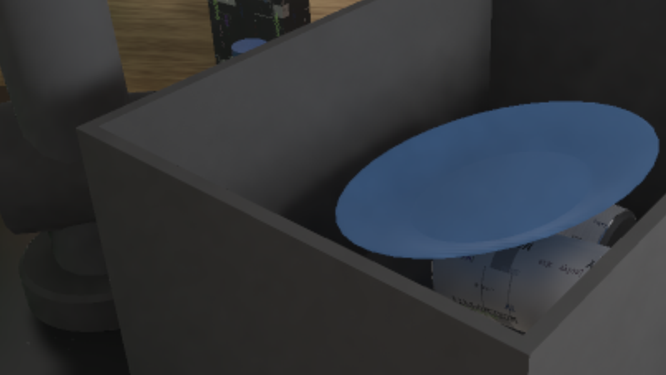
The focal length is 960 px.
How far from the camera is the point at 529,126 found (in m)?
0.70

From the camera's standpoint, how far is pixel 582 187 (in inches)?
24.07

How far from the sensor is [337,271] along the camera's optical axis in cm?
44.4

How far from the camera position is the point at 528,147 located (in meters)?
0.69

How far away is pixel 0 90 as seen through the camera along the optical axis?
109.6cm

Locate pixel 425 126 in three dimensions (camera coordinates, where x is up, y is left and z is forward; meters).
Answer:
(0.051, -0.078, 0.800)

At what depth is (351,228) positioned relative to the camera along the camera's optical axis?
62.3 centimetres

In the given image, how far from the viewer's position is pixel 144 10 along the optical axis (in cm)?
106.0

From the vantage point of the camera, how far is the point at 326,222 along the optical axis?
744mm

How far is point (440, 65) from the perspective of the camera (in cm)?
78.5
